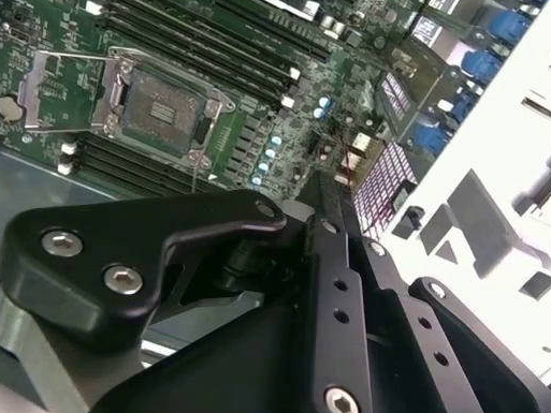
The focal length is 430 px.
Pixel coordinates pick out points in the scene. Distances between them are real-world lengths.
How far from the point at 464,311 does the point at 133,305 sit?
0.268ft

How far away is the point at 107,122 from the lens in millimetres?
355

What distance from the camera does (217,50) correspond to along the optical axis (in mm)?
322

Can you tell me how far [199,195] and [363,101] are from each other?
25.8cm

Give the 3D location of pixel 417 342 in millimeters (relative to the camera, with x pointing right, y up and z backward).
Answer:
(28, -27, -81)

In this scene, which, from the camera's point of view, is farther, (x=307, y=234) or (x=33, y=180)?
(x=33, y=180)

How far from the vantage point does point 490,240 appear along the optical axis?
0.265 m

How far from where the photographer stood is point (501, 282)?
0.254m

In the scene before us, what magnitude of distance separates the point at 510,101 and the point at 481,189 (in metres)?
0.152

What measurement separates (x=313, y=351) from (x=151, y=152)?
327 mm

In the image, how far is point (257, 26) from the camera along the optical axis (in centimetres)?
31.1

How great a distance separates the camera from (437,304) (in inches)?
4.20

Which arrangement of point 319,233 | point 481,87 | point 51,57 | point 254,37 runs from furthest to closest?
point 51,57, point 254,37, point 481,87, point 319,233

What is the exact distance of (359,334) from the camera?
0.256 ft

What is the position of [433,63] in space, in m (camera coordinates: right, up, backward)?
(0.086, 0.078, -0.230)

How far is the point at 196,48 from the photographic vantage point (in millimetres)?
322

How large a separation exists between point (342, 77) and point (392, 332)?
0.267m

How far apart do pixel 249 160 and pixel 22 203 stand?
0.201 metres

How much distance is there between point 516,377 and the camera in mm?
87

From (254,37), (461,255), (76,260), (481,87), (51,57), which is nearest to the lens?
(76,260)

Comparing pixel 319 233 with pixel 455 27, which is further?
pixel 455 27

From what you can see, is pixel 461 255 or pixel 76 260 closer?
pixel 76 260

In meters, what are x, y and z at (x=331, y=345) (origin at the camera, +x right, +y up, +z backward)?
(0.010, -0.024, -0.071)
